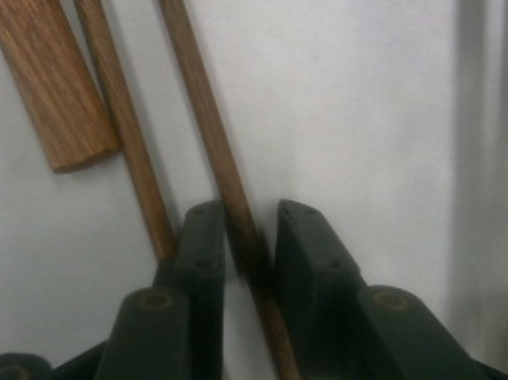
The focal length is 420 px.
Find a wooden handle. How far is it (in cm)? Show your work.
Pixel: (21, 2)
Endpoints: (15, 78), (79, 51)
Size in pixels = √((79 - 15)² + (78 - 51)²) = 69 px
True size ≈ 1.5 cm
Depth = focal length × true size / size in pixels = 420 × 1.5 / 69 = 9.1 cm
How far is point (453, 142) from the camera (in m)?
0.11
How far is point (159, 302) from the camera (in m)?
0.07
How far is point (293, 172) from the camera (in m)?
0.11
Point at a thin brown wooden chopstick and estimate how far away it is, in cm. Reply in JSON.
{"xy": [113, 94], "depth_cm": 10.1}
